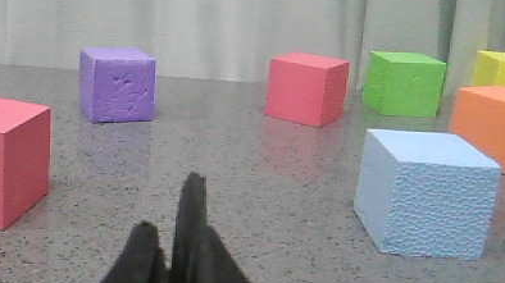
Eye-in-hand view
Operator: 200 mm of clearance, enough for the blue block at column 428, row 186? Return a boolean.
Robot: true
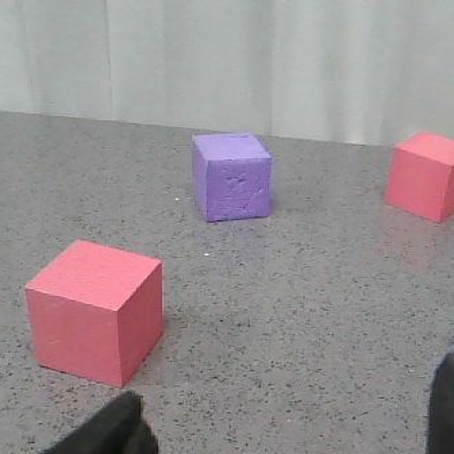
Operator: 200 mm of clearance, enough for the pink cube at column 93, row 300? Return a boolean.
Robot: true
